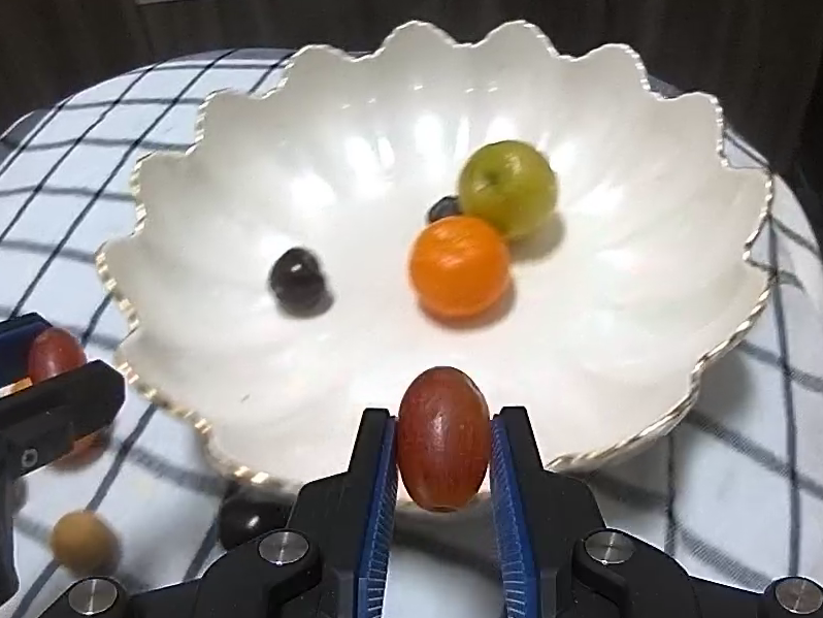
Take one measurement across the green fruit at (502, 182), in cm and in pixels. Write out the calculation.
Real size ≈ 4.5 cm
Edges: (467, 161), (552, 211)
Apparent size = sqrt((552 - 467)^2 + (211 - 161)^2) = 99 px
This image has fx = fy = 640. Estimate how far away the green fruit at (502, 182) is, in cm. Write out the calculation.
Distance = focal length * real size / apparent size = 640 * 4.5 / 99 = 29.1 cm
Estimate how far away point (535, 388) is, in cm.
25.2
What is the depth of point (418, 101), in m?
0.361
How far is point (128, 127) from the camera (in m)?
0.430
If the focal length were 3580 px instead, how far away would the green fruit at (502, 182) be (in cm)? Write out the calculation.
Distance = focal length * real size / apparent size = 3580 * 4.5 / 99 = 162.7 cm
